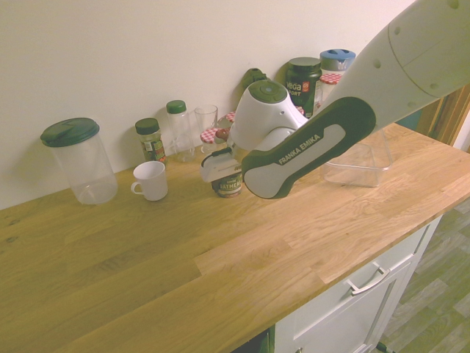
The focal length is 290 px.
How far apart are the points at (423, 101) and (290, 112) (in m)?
0.211
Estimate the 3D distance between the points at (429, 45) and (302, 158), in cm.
19.5
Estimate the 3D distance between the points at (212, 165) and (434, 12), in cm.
43.8
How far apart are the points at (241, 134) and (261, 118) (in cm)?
6.7
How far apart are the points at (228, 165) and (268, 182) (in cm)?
19.5
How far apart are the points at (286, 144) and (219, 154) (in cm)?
21.8
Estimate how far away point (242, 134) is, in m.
0.566
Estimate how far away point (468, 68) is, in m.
0.296
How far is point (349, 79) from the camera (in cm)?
36.2
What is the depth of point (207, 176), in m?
0.649
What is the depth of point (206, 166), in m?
0.634
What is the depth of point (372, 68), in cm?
33.9
